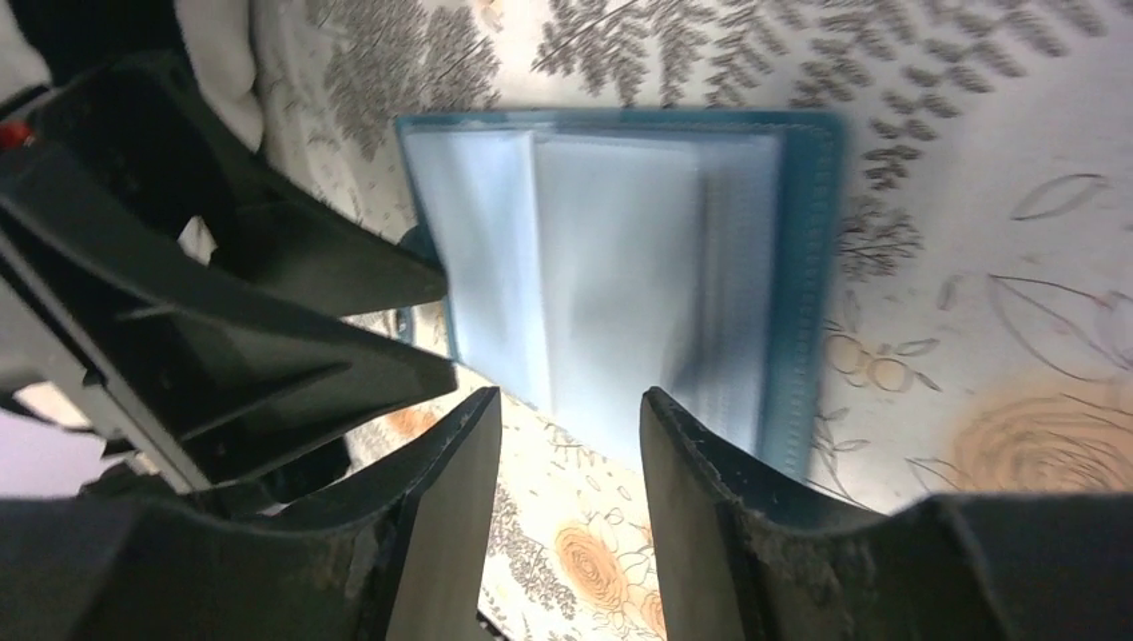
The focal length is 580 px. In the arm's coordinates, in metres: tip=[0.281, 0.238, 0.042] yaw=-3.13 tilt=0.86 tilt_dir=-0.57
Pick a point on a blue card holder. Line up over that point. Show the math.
Blue card holder: at (808, 134)
Spot straight below the gripper: (650, 352)
Offset right in the image ≈ 0.036 m
Offset up in the image ≈ 0.065 m
Image right, in the arm's axes = (cos(yaw), sin(yaw)) = (cos(-3.13), sin(-3.13)) = (-1.000, -0.012)
Image up, in the arm's axes = (-sin(yaw), cos(yaw)) = (0.012, -1.000)
Move = offset right × image right + offset up × image up = 0.036 × (-1.000, -0.012) + 0.065 × (0.012, -1.000) = (-0.035, -0.065) m
Target = tip + move = (0.281, 0.238) + (-0.035, -0.065) = (0.246, 0.173) m
Length of the move = √((-0.035)² + (-0.065)²) = 0.074 m
Lined up before moving (within 0.02 m)? 0.074 ≥ 0.02, so no
